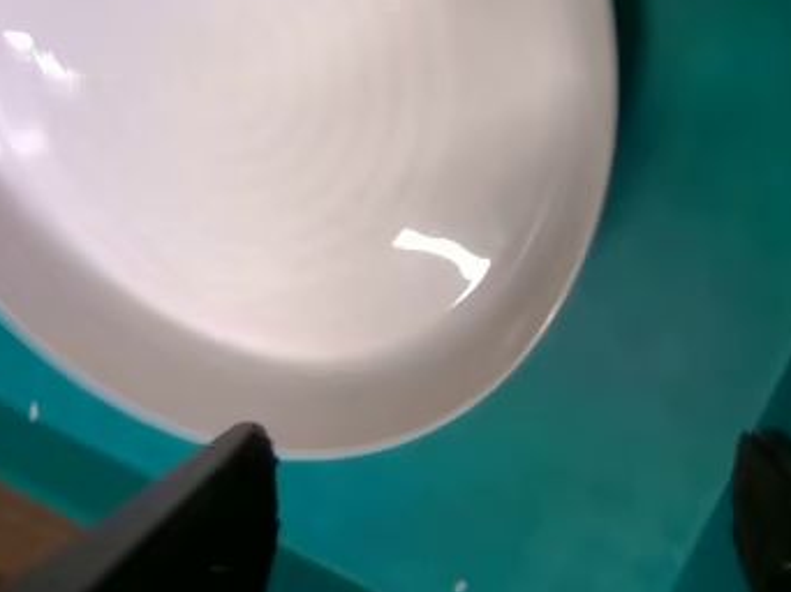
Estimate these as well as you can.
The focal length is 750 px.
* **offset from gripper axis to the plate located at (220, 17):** left: 2.5 inches, then up: 1.4 inches
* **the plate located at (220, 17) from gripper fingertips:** 4.8 inches
